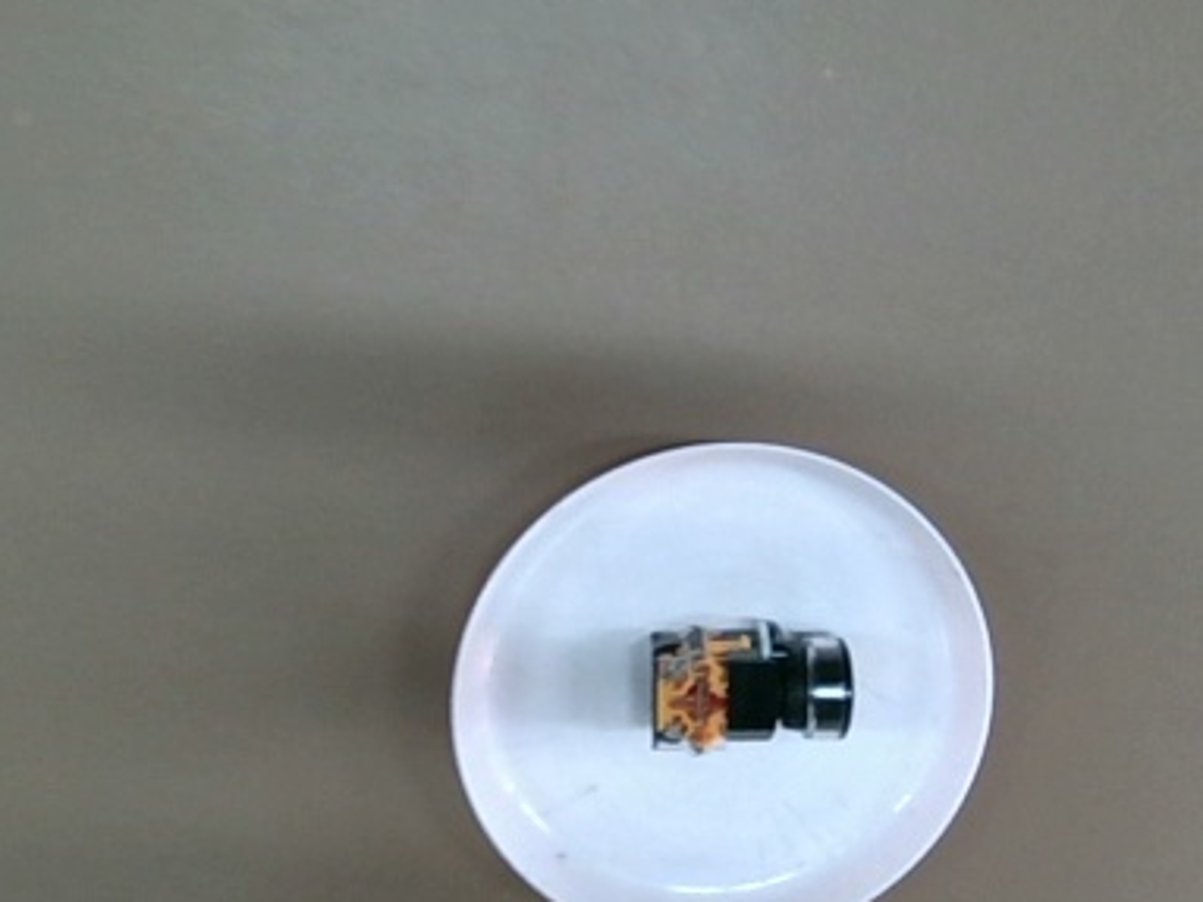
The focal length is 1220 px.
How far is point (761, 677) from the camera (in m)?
0.399
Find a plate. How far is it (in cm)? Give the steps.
Pixel: (745, 843)
Edges: (453, 696), (990, 696)
Apparent span = 990 - 453 = 537 px
True span ≈ 18.4 cm
Depth = focal length * true span / apparent span = 1220 * 18.4 / 537 = 41.8 cm
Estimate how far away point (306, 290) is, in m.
0.376
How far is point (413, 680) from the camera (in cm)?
41.7
